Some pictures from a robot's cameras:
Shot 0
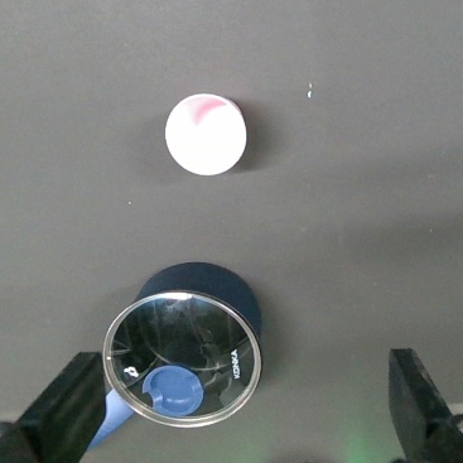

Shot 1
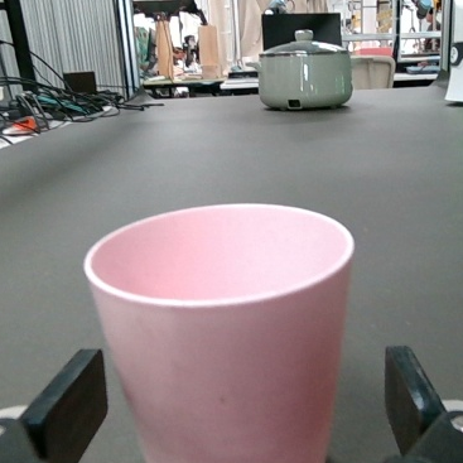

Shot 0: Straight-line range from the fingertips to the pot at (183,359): 37.4 cm.
